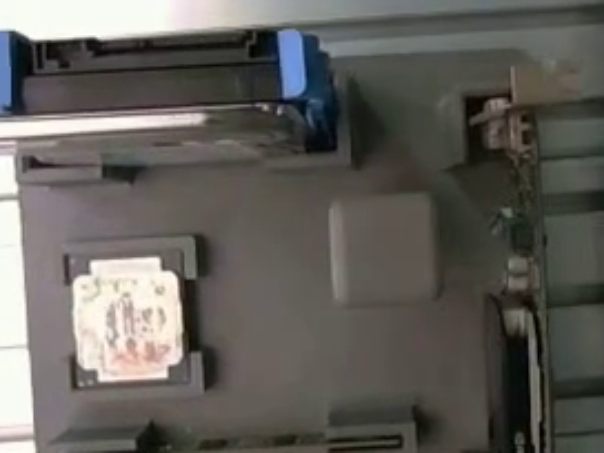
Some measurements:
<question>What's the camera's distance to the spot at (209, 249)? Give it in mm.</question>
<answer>367mm.</answer>
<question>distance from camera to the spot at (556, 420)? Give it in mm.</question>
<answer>366mm.</answer>
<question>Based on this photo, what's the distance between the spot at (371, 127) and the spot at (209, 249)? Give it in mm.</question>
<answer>84mm.</answer>
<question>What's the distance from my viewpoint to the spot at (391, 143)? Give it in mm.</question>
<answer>361mm.</answer>
